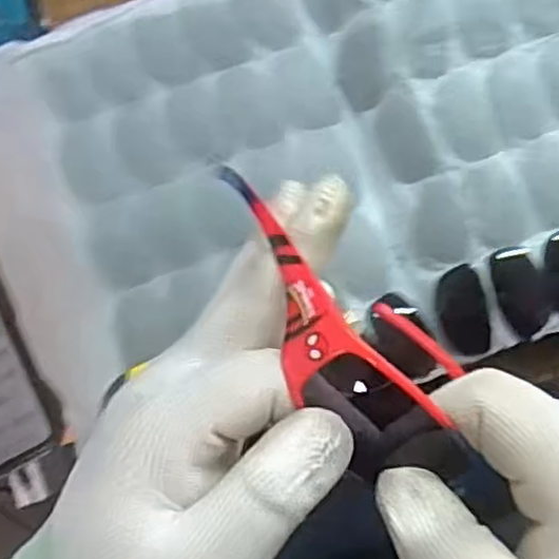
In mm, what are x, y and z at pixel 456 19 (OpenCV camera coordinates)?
(111, -163, 433)

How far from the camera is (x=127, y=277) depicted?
18.46 inches

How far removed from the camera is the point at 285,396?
0.22m

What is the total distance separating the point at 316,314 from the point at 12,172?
0.32 metres

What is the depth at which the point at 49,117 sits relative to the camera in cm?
46.9

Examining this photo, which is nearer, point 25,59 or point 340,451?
point 340,451

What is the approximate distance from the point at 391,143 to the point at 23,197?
23.2 centimetres

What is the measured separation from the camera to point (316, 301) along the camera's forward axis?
0.22 m

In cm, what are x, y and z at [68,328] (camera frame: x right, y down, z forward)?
(-13.0, 2.9, 47.3)

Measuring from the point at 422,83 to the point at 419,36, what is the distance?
0.03 m

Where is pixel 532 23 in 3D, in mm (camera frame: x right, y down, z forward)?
(159, -161, 429)

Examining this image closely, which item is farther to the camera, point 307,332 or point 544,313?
point 544,313

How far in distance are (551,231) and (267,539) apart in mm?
297

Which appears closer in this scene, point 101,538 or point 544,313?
point 101,538

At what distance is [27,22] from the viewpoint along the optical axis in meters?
0.51

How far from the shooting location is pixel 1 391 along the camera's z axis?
1.937ft

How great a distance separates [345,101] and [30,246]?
0.22 meters

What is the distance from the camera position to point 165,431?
0.725 ft

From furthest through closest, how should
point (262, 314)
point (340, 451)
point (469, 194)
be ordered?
point (469, 194) → point (262, 314) → point (340, 451)

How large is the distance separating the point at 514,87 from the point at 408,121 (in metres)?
0.07

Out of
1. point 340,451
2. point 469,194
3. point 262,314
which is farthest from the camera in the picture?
point 469,194

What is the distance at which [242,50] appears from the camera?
459mm

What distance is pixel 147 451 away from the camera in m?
0.22
